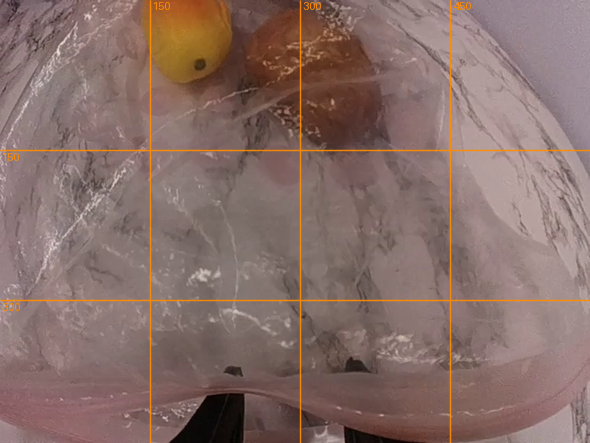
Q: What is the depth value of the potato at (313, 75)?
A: 0.158 meters
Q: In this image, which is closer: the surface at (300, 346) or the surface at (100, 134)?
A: the surface at (300, 346)
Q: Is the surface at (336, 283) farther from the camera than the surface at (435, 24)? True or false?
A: false
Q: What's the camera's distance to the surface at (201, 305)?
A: 0.135 meters
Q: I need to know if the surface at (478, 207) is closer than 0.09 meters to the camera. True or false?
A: false
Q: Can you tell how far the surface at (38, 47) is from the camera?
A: 0.184 meters
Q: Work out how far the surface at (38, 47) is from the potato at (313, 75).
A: 0.238 meters
